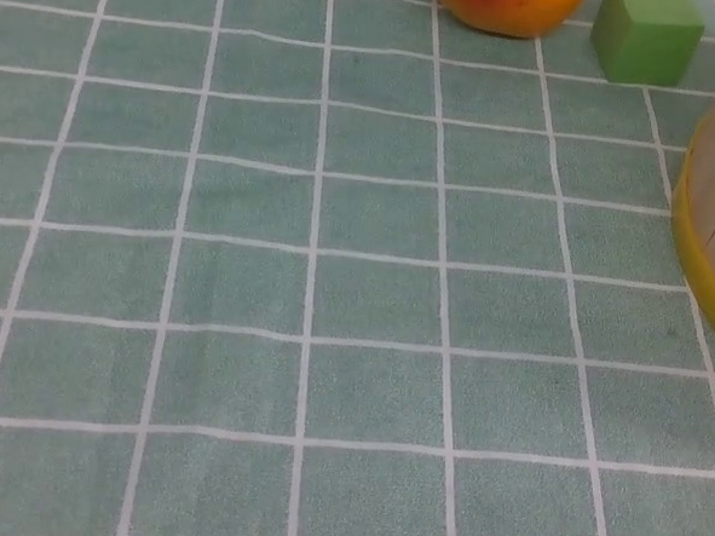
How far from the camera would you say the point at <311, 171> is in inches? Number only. 16.5
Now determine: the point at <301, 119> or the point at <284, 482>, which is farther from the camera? point at <301, 119>
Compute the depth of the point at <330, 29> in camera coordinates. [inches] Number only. 18.8
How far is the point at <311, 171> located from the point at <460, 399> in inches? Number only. 4.4
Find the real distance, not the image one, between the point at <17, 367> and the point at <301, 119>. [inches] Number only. 6.0
